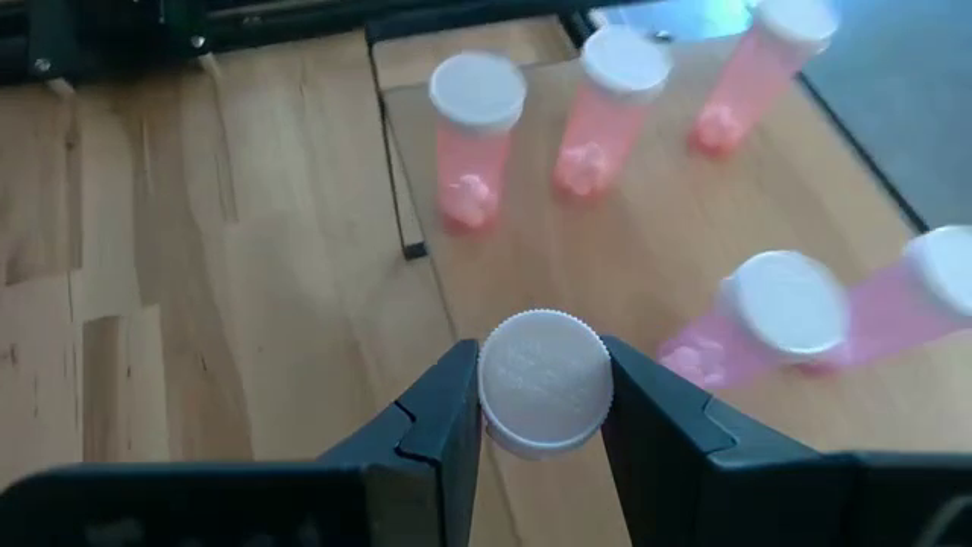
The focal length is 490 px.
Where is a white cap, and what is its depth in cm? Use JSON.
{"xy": [544, 357], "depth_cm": 9.3}
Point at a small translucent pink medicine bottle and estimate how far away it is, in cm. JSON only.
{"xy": [477, 84], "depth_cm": 13.7}
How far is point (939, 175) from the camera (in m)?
1.564
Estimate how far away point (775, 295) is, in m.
0.116
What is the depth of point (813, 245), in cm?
19.9
